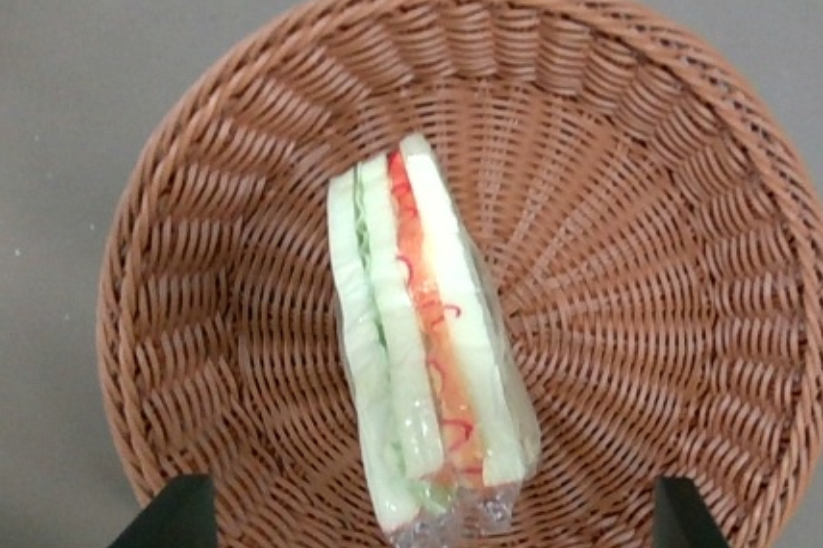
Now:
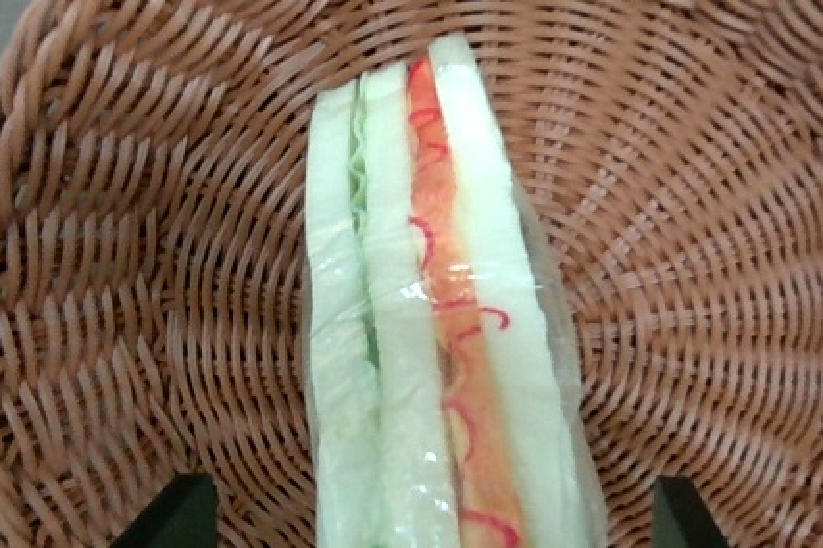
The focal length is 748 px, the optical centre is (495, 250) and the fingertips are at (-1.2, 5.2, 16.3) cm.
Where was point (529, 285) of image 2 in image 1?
[472, 289]
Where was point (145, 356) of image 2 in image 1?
[225, 369]
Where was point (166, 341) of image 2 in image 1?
[238, 357]
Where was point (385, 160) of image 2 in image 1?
[378, 220]
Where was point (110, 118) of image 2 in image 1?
[196, 210]
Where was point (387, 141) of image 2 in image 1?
[378, 207]
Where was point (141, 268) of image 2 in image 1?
[218, 308]
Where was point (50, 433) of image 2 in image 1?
[172, 423]
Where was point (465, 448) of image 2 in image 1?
[439, 385]
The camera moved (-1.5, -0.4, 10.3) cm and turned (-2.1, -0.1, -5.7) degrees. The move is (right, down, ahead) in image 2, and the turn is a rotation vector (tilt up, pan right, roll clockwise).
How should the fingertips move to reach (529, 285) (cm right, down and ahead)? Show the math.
Match in image 1: (472, 289)
Lens distortion: small
Corrected for the turn = (472, 289) rotated by (2.1, 0.1, 5.7) degrees = (471, 259)
Parallax in x = 471 - 529 = -58 px
Pixels from centre = 471 - 495 = -24 px
Depth = (focal length · move right - pixels from centre · move ahead) / parallax = (748 · (-1.5) - (-24) · 10.3) / (-58) = (-1122 - (-247.2)) / (-58) = -874.8 / (-58) = 15.1 cm
Right of the camera = (x - centre x) · depth / focal length = (529 - 495) · 15.1 / 748 = 0.7 cm
Down from the camera = (y - centre y) · depth / focal length = (285 - 250) · 15.1 / 748 = 0.7 cm
Offset = (right, down, depth) - fingertips = (0.7, 0.7, 15.1) - (-1.2, 5.2, 16.3) = (1.9, -4.5, -1.2) cm
Is that point where the fingertips would close? no
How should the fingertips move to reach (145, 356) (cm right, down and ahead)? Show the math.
Match in image 1: (225, 369)
Lens distortion: small
Corrected for the turn = (225, 369) rotated by (2.1, 0.1, 5.7) degrees = (219, 314)
Parallax in x = 219 - 145 = 74 px
Pixels from centre = 219 - 495 = -276 px
Depth = (focal length · move right - pixels from centre · move ahead) / parallax = (748 · (-1.5) - (-276) · 10.3) / 74 = (-1122 - (-2842.8)) / 74 = 1720.8 / 74 = 23.3 cm
Right of the camera = (x - centre x) · depth / focal length = (145 - 495) · 23.3 / 748 = -10.9 cm
Down from the camera = (y - centre y) · depth / focal length = (356 - 250) · 23.3 / 748 = 3.3 cm
Offset = (right, down, depth) - fingertips = (-10.9, 3.3, 23.3) - (-1.2, 5.2, 16.3) = (-9.7, -1.9, 7.0) cm
Is that point where the fingertips would close? no
